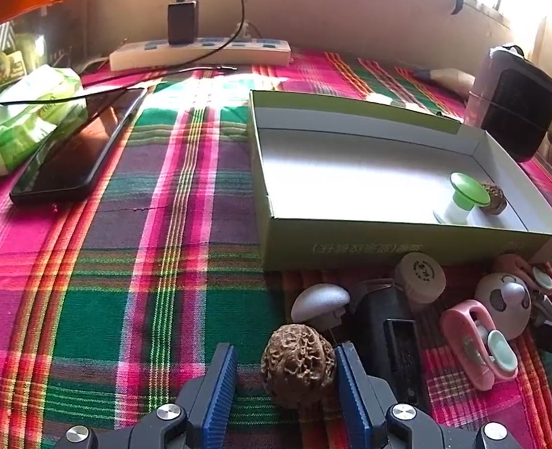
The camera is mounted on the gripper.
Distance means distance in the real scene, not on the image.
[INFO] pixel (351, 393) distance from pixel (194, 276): 9.4 cm
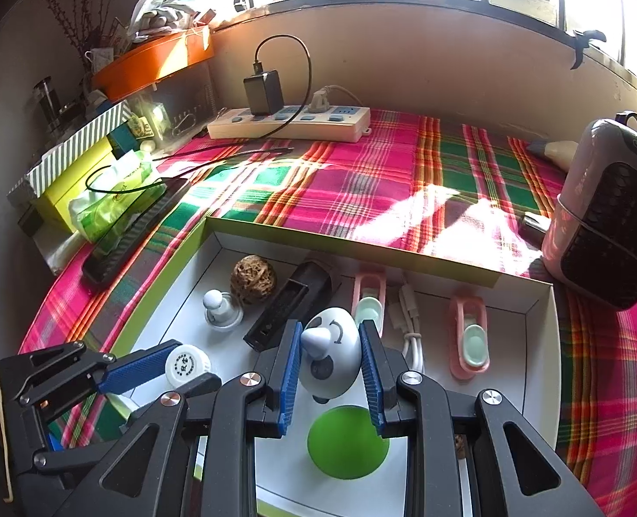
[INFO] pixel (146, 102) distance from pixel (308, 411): 53.6 cm
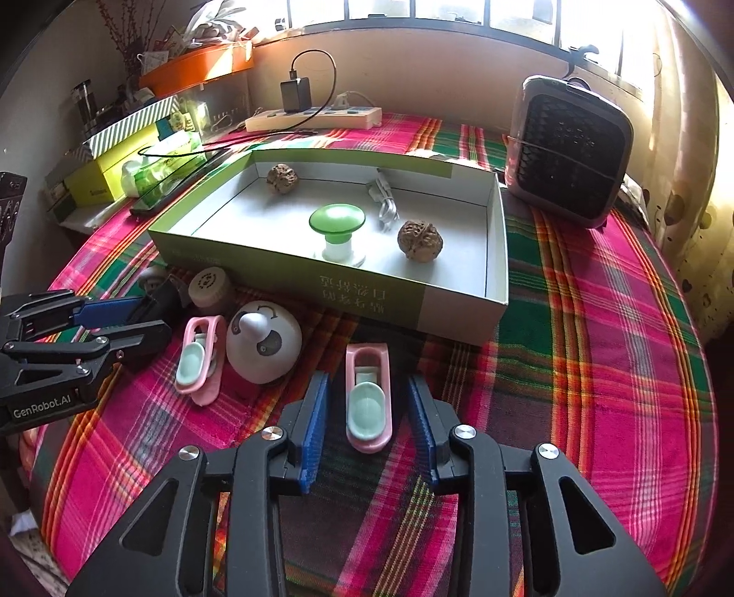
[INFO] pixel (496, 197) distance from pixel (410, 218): 6.8 cm
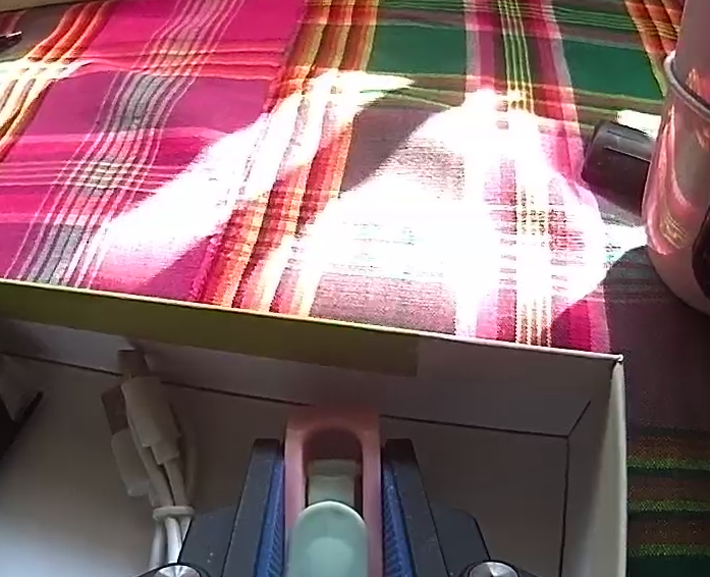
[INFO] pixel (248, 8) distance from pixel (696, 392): 23.1 cm
